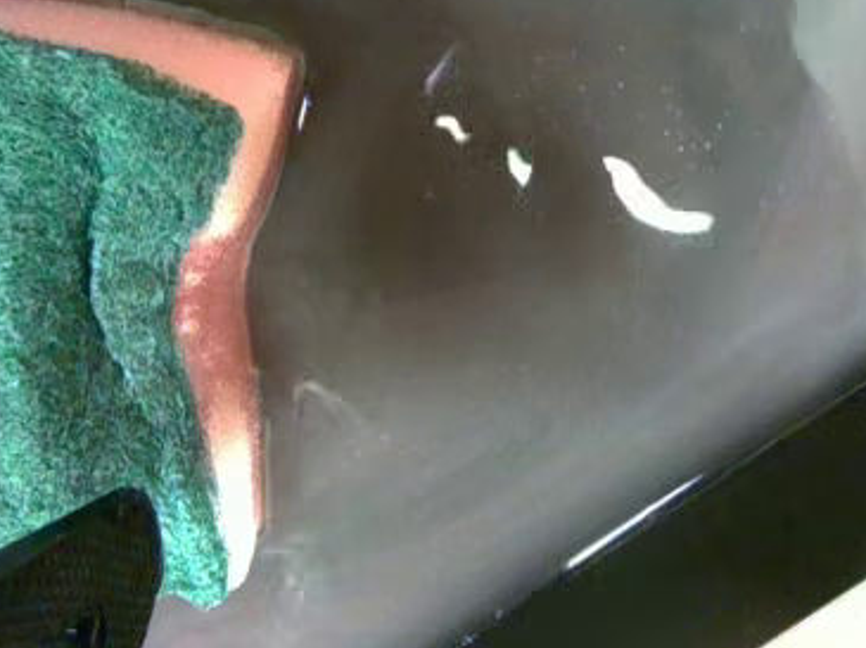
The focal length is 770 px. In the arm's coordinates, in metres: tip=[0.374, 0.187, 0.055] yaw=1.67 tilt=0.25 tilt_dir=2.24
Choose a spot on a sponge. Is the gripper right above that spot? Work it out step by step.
Sponge: at (74, 117)
Going straight down, the gripper lands at: (467, 347)
Error right in the picture ≈ -0.052 m
Error up in the picture ≈ 0.048 m
Picture right, in the arm's axes = (cos(yaw), sin(yaw)) = (cos(1.67), sin(1.67)) = (-0.099, 0.995)
Picture up, in the arm's axes = (-sin(yaw), cos(yaw)) = (-0.995, -0.099)
Move = error right × picture right + error up × picture up = -0.052 × (-0.099, 0.995) + 0.048 × (-0.995, -0.099) = (-0.043, -0.056) m
New position = tip + move = (0.374, 0.187) + (-0.043, -0.056) = (0.331, 0.131) m
Distance to move = √((-0.043)² + (-0.056)²) = 0.071 m
Lined up (within 0.02 m)? 0.071 ≥ 0.02, so no
